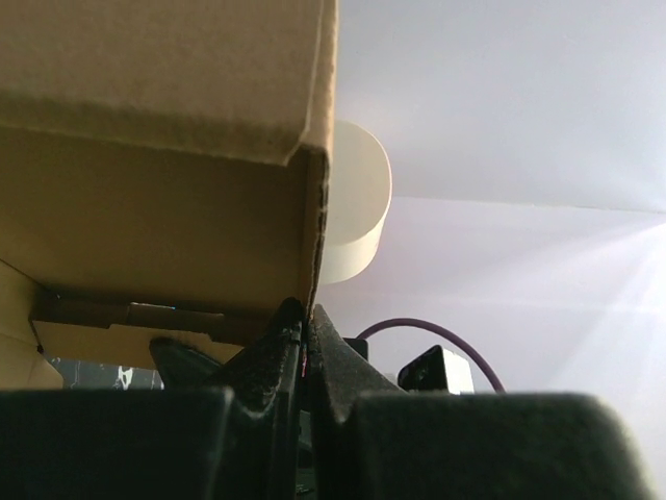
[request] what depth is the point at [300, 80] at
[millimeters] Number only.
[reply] 70
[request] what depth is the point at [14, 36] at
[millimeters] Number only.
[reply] 70
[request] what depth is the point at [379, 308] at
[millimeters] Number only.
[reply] 888
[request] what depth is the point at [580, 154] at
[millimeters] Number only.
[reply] 819
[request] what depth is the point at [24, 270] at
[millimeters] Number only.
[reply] 196
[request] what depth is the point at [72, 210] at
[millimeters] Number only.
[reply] 145
